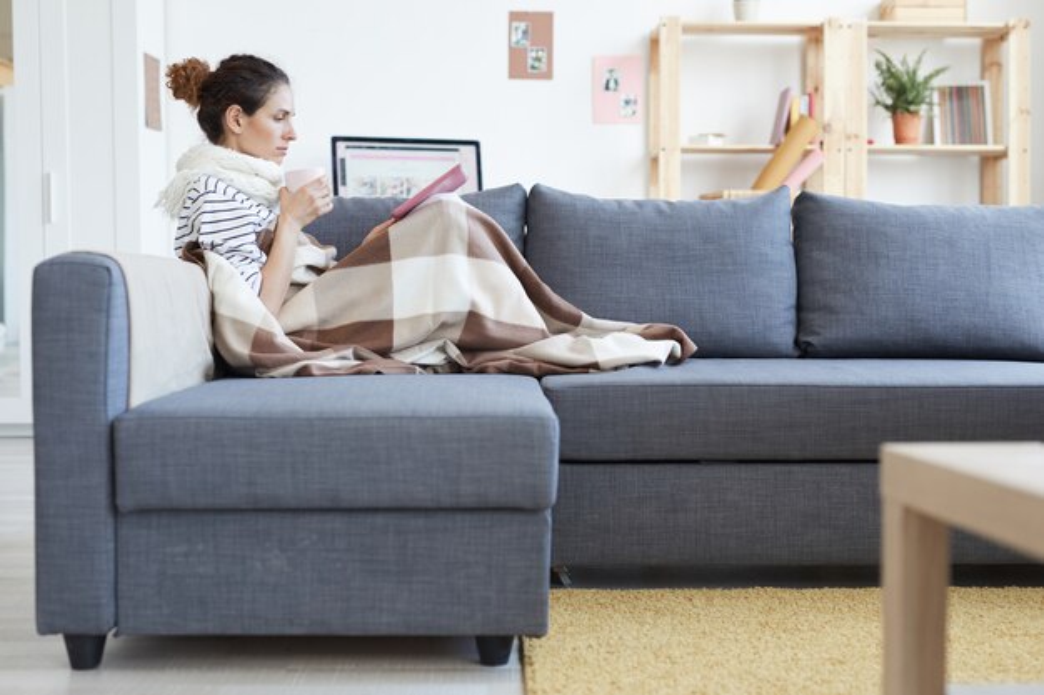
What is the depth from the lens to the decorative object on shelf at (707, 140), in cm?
439.8
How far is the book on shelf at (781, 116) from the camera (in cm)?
438.9
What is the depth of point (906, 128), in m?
4.445
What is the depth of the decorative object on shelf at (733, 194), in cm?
439.5
